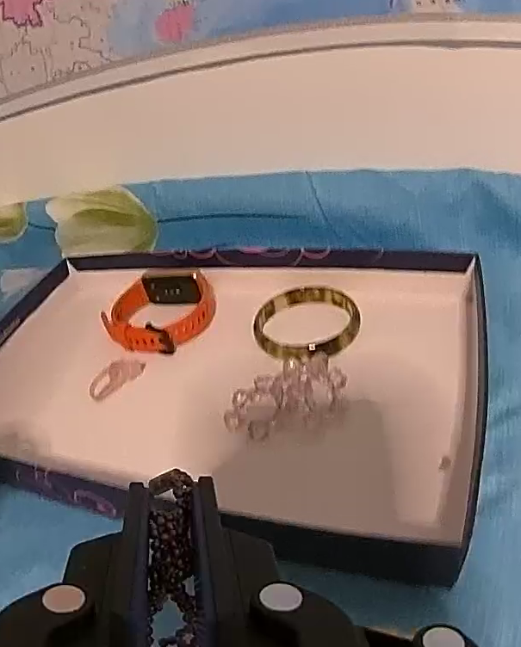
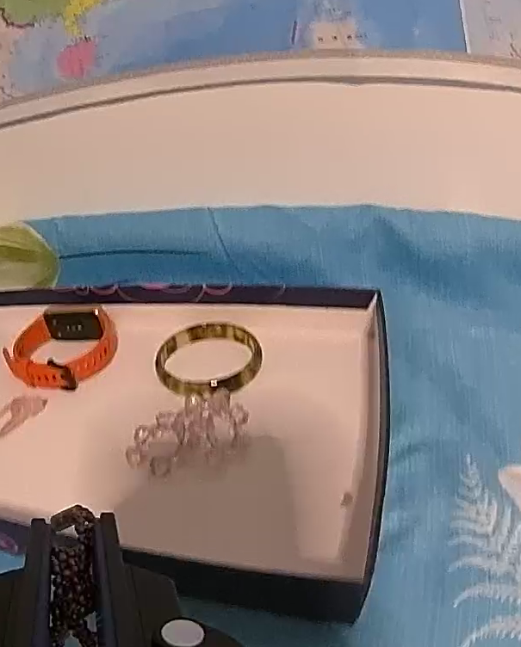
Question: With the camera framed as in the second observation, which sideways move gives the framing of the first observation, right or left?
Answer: left

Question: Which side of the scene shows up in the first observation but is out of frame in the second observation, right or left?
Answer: left

